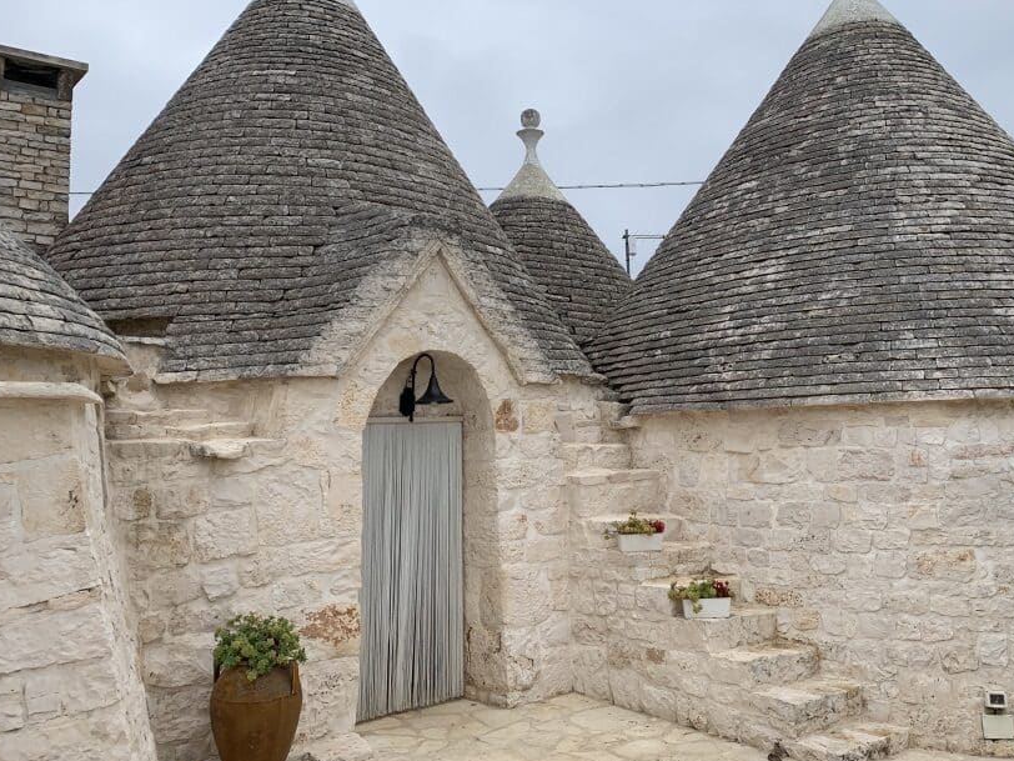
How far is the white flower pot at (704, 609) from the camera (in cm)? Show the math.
Edges: (682, 609), (732, 607)
Physical size ≈ 37.2 cm
Size in the image = √((732 − 682)² + (609 − 607)²) = 50 px
Focal length ≈ 870 px
Depth = focal length × physical size ÷ size in the image = 870 × 37.2 ÷ 50 = 647.3 cm
